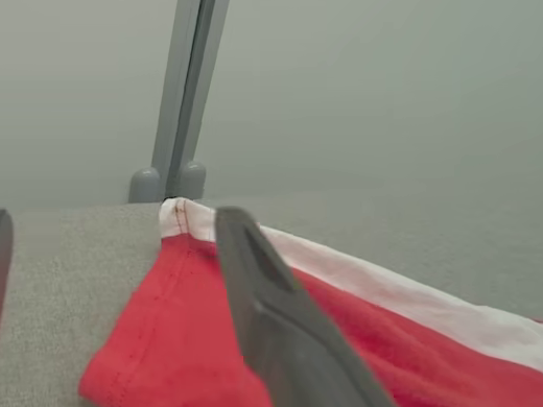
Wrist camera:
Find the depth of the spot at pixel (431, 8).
75.9 centimeters.
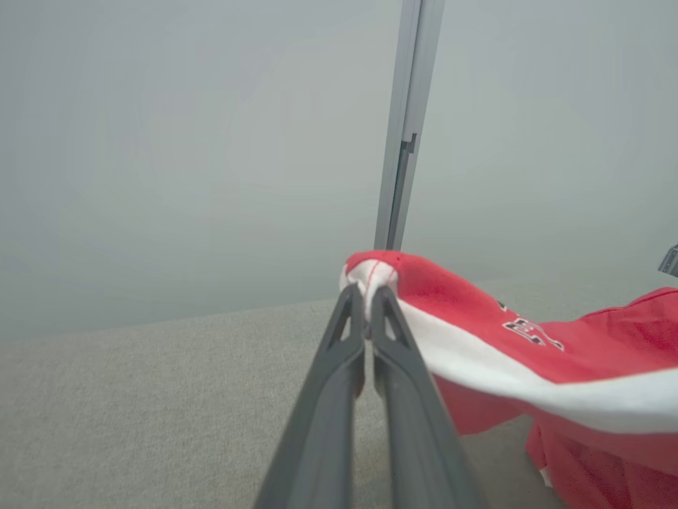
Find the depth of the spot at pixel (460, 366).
10.2 centimeters.
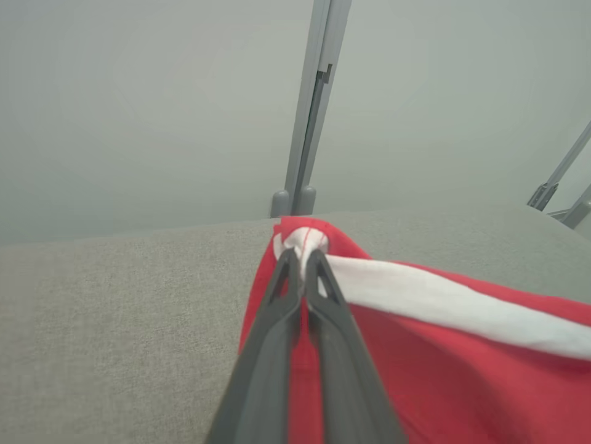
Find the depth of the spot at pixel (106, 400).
18.9 centimeters.
